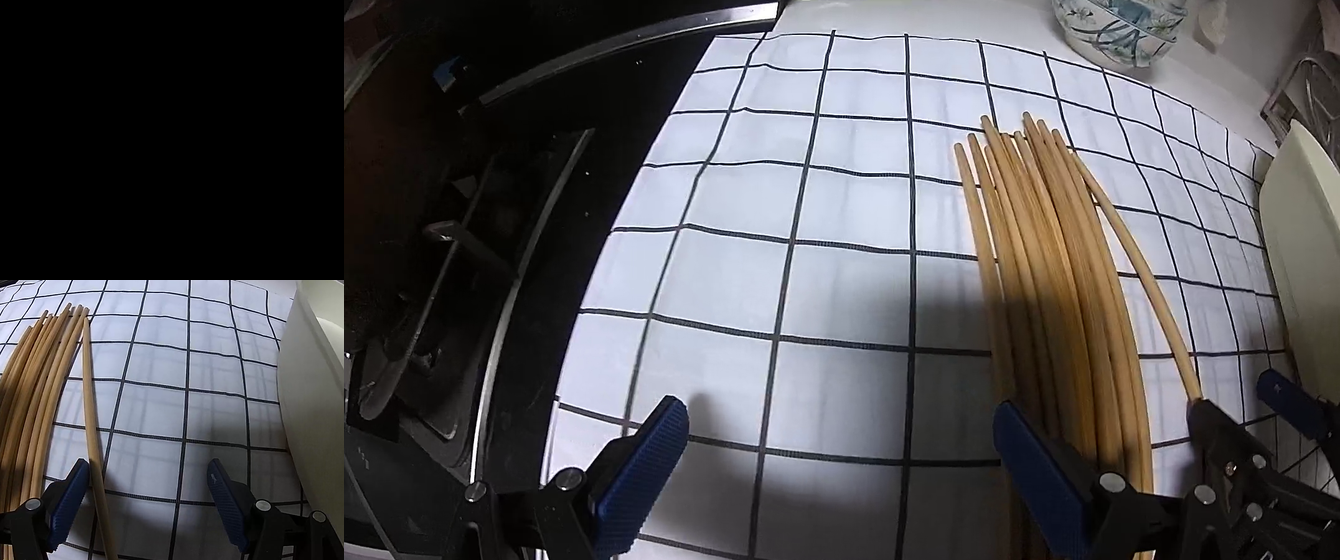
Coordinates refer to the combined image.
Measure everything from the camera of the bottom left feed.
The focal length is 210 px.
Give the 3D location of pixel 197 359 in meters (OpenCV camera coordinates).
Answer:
(0.021, -0.048, 0.162)

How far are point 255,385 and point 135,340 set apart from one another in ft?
0.34

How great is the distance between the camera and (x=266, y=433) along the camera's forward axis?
14.2cm

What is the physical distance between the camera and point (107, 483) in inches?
4.62

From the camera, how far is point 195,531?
0.11 m

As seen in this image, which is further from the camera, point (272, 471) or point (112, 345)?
point (112, 345)

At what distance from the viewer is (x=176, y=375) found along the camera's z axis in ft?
0.50

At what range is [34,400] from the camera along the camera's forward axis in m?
0.13

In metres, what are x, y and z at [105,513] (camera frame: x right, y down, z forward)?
(-0.037, 0.055, 0.107)

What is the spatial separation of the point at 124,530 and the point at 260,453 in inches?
4.00

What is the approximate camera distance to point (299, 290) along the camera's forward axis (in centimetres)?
9.6

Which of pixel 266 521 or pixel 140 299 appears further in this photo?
pixel 140 299

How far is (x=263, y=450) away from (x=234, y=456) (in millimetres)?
24

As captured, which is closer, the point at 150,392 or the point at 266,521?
the point at 266,521

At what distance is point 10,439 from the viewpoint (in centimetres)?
11.7

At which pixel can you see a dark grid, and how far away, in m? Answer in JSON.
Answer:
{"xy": [181, 346], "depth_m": 0.166}

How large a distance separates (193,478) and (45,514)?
0.283ft

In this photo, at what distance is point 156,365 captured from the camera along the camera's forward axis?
0.15 meters
